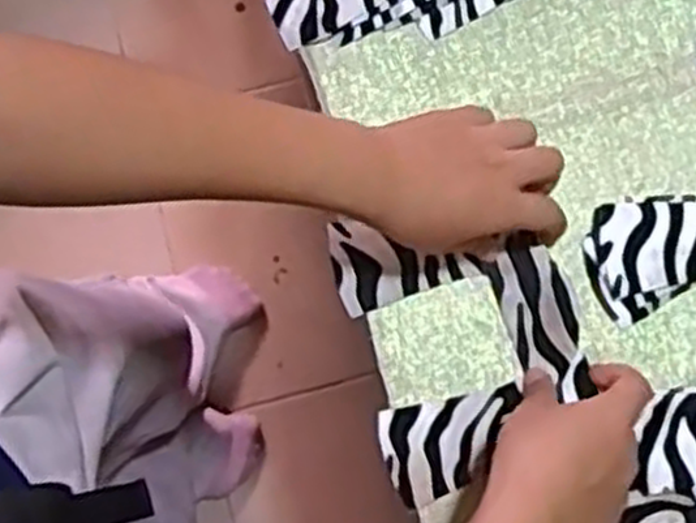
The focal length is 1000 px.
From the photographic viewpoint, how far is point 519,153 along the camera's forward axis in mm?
525

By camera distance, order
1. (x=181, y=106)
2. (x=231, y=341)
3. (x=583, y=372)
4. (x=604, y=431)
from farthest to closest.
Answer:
(x=231, y=341), (x=583, y=372), (x=604, y=431), (x=181, y=106)

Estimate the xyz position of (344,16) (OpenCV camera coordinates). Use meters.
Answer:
(-0.002, -0.143, 0.576)

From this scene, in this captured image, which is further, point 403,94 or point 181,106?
point 403,94

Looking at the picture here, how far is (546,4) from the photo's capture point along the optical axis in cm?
58.3

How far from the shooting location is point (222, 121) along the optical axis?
0.42 meters

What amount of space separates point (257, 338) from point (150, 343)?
0.52 m

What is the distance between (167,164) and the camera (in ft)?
1.34

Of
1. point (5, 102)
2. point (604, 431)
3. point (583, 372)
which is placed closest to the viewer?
point (5, 102)

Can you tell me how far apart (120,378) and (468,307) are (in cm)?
28.1

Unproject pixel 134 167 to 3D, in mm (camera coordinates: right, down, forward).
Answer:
(-86, -38, 402)

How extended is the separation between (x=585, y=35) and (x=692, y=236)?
13.3 centimetres

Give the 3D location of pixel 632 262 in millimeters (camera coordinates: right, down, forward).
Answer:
(159, 1, 559)

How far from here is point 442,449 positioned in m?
0.55

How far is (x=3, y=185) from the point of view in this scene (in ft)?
1.24

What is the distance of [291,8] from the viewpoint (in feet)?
1.88

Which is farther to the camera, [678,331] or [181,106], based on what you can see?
[678,331]

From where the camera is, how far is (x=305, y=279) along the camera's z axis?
1.32m

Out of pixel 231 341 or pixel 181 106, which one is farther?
pixel 231 341

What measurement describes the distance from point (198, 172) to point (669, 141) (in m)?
0.30

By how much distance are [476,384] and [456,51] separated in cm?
19.3

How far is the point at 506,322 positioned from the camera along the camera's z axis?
0.56 m

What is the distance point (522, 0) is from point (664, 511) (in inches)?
11.69
